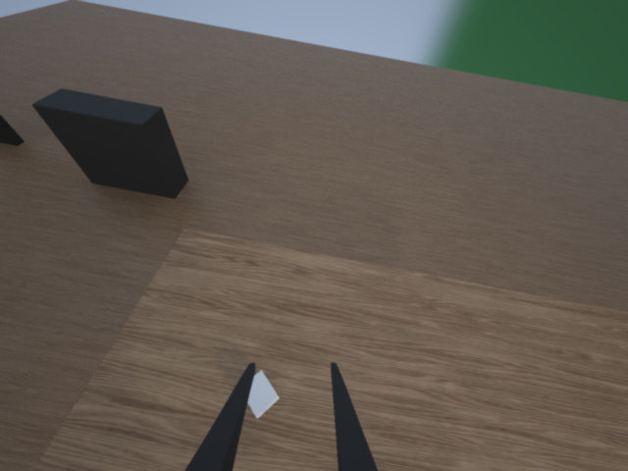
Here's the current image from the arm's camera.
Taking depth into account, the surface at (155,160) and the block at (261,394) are 138.3 cm apart.
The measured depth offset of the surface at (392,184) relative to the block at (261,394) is 152.9 cm.
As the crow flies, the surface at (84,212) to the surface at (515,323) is 192.3 cm.
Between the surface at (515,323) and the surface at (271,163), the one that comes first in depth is the surface at (515,323).
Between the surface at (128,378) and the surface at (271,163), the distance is 167.5 cm.
